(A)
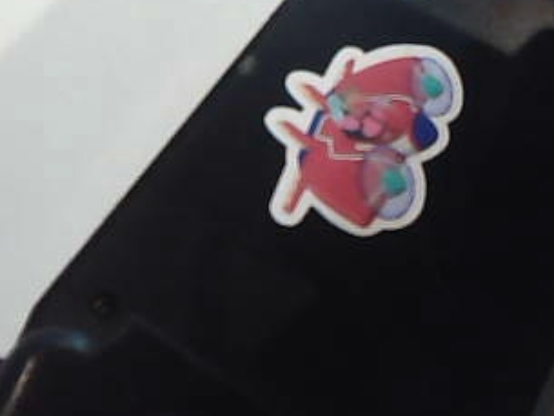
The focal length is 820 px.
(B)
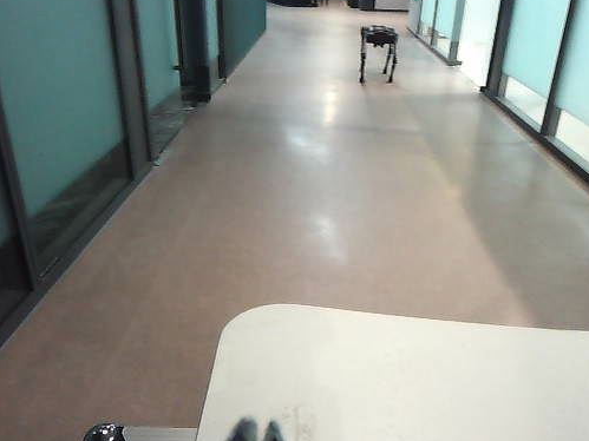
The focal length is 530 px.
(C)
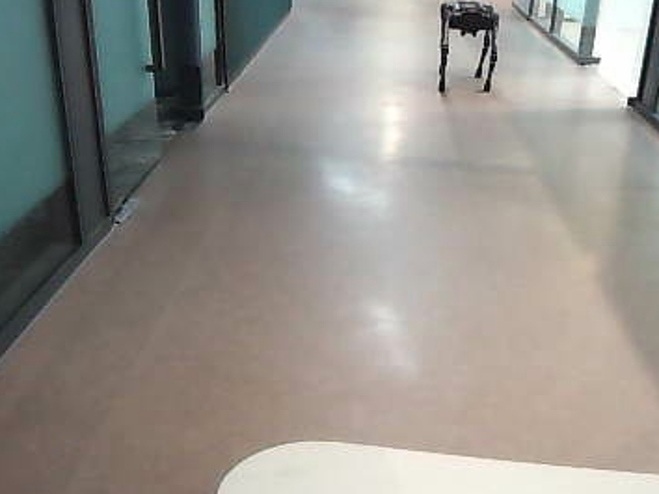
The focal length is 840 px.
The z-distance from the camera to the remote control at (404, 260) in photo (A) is 154mm.
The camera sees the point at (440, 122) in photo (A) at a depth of 166mm.
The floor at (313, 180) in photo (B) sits 2843mm from the camera.
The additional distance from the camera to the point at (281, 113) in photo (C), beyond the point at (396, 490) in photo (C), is 4240mm.
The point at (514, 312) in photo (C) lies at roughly 2381mm from the camera.
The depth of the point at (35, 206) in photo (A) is 161mm.
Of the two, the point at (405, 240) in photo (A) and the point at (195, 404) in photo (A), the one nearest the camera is the point at (195, 404) in photo (A).
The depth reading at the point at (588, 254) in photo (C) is 2818mm.
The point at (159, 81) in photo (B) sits 3177mm from the camera.
